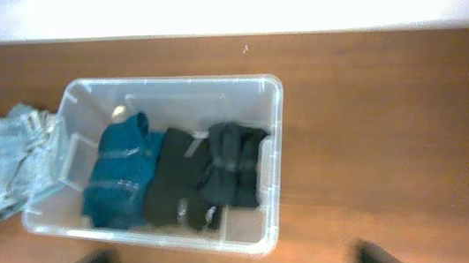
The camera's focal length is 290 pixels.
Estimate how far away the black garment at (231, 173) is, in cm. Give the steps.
True size ~ 15.0 cm
Edge pixels: (228, 204), (238, 124)
Size in pixels = sqrt((238 - 228)**2 + (204 - 124)**2) = 81 px
Depth = focal length * true size / size in pixels = 290 * 15.0 / 81 = 53.7 cm
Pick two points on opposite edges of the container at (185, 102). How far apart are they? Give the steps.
True size ~ 28.0 cm
Edge pixels: (150, 246), (155, 78)
Size in pixels = sqrt((155 - 150)**2 + (246 - 78)**2) = 168 px
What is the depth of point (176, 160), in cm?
52.0
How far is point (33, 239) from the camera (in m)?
0.569
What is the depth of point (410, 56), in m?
0.606
